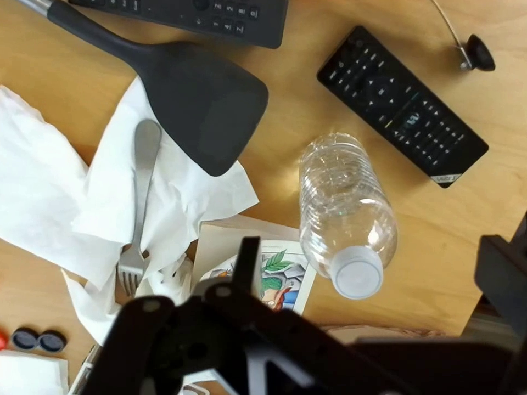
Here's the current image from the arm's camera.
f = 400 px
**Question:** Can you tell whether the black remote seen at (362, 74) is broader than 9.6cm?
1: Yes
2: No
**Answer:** 2: No

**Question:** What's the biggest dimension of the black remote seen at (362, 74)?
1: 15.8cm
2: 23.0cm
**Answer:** 1: 15.8cm

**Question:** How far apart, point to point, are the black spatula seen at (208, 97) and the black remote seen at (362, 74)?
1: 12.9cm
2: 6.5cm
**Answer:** 1: 12.9cm

